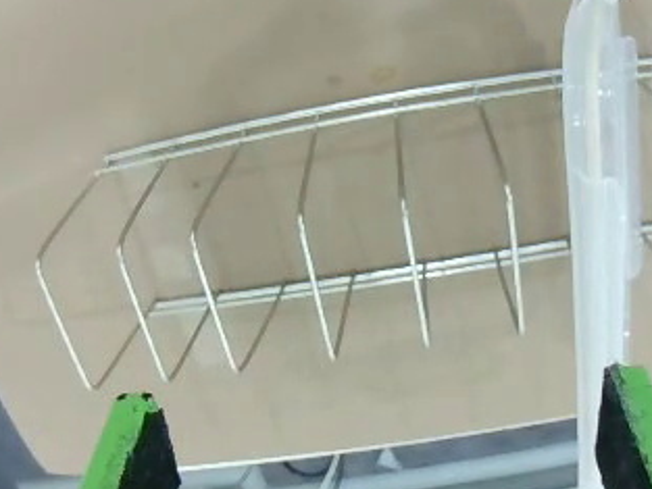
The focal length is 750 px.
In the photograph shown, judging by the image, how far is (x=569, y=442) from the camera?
5.224ft

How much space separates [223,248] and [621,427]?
0.981 ft

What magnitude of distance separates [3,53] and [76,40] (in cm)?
4.2

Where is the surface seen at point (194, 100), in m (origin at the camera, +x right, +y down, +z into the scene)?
(-0.064, -0.069, 0.359)

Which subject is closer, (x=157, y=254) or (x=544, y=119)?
(x=544, y=119)

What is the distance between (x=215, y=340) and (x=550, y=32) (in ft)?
0.79

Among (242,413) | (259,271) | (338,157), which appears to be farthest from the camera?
(242,413)

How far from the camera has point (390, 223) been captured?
14.96 inches

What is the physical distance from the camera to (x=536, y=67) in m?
0.34

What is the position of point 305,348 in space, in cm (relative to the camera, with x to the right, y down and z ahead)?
(-1.2, 5.8, 41.9)

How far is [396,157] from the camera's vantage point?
1.191 feet

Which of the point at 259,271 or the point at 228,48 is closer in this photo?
the point at 228,48

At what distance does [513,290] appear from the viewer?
39.1 cm

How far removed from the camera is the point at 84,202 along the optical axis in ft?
1.28

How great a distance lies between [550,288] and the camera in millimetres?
388

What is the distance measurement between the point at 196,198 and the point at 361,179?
8.4 centimetres

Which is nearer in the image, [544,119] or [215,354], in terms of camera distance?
[544,119]

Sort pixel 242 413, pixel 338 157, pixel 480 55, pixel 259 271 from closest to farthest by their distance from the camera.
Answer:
1. pixel 480 55
2. pixel 338 157
3. pixel 259 271
4. pixel 242 413

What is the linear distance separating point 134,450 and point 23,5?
29.5 centimetres

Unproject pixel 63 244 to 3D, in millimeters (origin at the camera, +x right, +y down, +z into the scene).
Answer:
(-145, 0, 402)

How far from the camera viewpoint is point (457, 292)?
0.39 m

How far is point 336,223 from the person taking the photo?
0.38m

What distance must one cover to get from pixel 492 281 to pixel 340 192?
0.09 meters
